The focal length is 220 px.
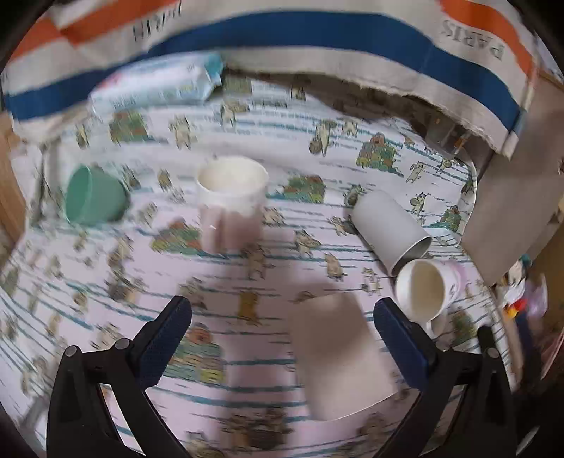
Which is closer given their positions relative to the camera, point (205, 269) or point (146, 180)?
point (205, 269)

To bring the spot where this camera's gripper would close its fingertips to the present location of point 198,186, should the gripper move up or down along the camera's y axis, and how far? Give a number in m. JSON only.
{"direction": "up", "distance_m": 0.086}

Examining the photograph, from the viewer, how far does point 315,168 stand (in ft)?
1.037

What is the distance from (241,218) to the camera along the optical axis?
23.1 centimetres

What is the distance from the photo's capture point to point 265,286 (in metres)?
0.246

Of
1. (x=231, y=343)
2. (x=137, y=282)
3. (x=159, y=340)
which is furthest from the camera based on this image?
(x=137, y=282)

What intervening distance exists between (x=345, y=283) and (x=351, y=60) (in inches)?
11.45

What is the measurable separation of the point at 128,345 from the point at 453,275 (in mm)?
307

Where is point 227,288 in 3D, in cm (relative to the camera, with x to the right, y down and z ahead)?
(-6.0, 6.0, 23.6)

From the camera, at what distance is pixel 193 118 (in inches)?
9.50

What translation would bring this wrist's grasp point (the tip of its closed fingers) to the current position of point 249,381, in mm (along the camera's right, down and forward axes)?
(-30, 102, 38)

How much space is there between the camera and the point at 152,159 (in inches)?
10.86

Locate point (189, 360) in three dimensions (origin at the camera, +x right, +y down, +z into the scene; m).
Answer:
(-0.089, 0.121, 0.171)

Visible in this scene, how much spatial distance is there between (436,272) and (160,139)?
0.398 metres

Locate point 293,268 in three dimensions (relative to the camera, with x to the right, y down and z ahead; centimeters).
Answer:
(1.6, 4.1, 27.0)

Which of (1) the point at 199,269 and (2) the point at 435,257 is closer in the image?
(1) the point at 199,269

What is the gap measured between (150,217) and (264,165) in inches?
7.45

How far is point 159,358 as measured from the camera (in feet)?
0.225

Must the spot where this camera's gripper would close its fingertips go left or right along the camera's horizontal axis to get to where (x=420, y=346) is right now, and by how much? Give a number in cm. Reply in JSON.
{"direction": "right", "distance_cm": 5.3}

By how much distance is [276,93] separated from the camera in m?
0.302

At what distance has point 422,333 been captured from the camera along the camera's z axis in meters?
0.068

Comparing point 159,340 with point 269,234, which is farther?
point 269,234

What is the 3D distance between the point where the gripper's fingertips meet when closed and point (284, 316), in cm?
10.7

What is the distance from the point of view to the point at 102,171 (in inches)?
10.62

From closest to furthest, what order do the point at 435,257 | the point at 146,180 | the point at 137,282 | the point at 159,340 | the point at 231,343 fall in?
1. the point at 159,340
2. the point at 231,343
3. the point at 137,282
4. the point at 146,180
5. the point at 435,257

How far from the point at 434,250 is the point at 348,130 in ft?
0.936

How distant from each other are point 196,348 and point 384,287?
0.244 meters
